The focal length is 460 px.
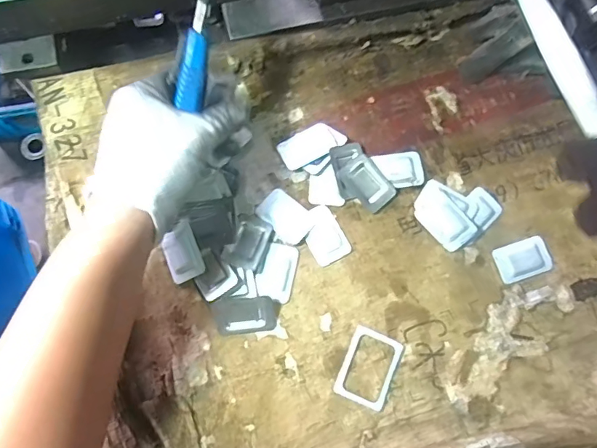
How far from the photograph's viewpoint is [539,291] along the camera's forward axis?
1.138 feet

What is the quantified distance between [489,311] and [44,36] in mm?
379

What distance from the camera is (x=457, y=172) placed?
13.91 inches

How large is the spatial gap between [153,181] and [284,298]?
132 millimetres

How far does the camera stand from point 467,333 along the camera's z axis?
1.091 feet

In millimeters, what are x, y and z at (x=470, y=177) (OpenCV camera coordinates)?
(128, -34, 354)

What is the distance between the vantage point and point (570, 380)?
1.101 ft

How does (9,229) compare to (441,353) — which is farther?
(9,229)

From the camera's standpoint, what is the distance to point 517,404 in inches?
12.91

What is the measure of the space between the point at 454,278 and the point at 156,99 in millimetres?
240

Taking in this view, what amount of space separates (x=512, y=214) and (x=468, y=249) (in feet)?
0.144

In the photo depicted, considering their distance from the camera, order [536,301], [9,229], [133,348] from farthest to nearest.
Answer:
[9,229] → [536,301] → [133,348]

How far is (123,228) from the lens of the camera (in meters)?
0.226

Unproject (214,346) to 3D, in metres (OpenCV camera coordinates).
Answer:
(-0.058, 0.085, 0.314)

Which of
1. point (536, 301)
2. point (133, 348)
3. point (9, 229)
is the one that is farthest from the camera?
point (9, 229)

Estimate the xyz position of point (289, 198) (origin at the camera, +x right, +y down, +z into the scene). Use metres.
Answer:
(-0.007, -0.018, 0.337)

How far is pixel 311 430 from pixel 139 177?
7.91 inches

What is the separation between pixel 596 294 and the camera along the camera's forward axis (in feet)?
1.147

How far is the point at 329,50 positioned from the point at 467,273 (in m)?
0.200

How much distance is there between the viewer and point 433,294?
0.338 metres

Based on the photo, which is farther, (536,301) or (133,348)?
(536,301)

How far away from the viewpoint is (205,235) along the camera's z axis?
32.1 cm

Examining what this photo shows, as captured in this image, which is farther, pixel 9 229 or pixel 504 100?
pixel 9 229
